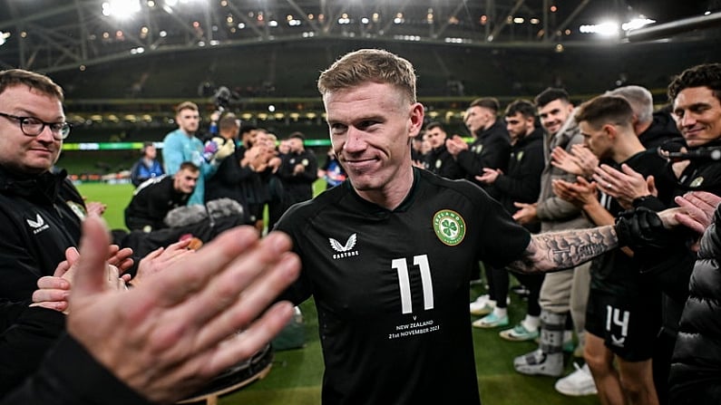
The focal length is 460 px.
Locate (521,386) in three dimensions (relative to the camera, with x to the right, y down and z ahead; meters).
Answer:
(1.24, 1.42, 3.53)

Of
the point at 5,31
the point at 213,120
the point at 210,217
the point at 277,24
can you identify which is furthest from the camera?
the point at 277,24

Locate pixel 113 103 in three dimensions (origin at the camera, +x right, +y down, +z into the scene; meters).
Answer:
(-17.08, -6.85, 31.56)

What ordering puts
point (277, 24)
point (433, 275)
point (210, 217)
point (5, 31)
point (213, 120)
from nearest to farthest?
point (433, 275), point (210, 217), point (213, 120), point (5, 31), point (277, 24)

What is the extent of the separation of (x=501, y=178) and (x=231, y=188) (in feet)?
9.49

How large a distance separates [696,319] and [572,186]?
123cm

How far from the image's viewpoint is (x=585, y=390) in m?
3.37

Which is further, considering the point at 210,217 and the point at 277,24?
the point at 277,24

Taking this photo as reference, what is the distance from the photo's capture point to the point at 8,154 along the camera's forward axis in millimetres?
1865

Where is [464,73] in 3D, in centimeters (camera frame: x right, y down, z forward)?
(720, -889, 3145)

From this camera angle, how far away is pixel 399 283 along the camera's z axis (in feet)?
5.50

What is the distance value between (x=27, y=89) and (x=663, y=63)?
1332 inches

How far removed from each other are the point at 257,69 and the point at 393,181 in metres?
32.6

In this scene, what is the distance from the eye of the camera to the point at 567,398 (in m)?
3.33

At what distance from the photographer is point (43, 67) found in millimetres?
27219

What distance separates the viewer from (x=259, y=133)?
591 centimetres

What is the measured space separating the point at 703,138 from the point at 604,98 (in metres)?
0.66

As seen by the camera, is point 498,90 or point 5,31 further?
point 498,90

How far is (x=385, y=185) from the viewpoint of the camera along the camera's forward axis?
1.76m

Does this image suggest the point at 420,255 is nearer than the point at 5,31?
Yes

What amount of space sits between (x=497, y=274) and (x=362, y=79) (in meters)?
3.58

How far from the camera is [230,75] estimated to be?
31703 millimetres

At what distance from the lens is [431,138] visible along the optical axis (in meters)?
6.67
